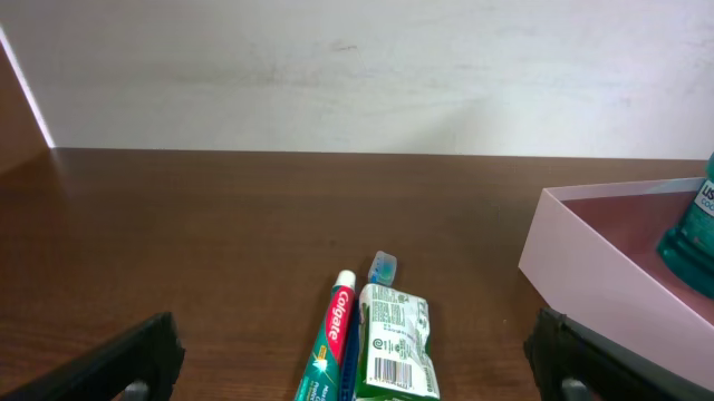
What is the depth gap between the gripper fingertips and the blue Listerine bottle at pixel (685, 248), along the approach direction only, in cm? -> 23
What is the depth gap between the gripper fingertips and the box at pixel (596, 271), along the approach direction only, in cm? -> 14
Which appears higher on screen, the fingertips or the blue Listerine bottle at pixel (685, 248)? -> the blue Listerine bottle at pixel (685, 248)
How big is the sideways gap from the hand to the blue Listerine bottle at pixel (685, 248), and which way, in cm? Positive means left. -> -32
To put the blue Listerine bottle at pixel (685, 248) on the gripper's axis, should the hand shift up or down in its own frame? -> down
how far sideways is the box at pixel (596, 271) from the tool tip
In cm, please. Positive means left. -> -17
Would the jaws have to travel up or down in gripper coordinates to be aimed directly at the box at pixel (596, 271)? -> down
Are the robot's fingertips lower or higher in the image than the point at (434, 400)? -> higher
